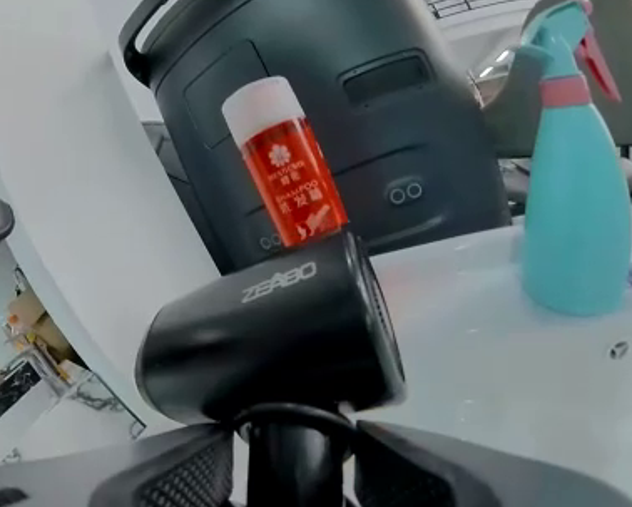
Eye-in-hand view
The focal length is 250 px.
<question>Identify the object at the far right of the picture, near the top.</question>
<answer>It is a teal spray bottle with a pink trigger and collar.</answer>
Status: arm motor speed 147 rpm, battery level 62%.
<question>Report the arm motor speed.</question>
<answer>147 rpm</answer>
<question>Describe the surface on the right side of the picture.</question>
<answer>It is a smooth, glossy white surface that looks like part of a sink or basin.</answer>
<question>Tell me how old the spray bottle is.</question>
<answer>I can't tell the spray bottle's age from this photo.</answer>
<question>How much more distant from the viewpoint is the white cap at (265,107) than the black hair dryer at (276,342) in centimetres?</question>
<answer>9.1 cm</answer>
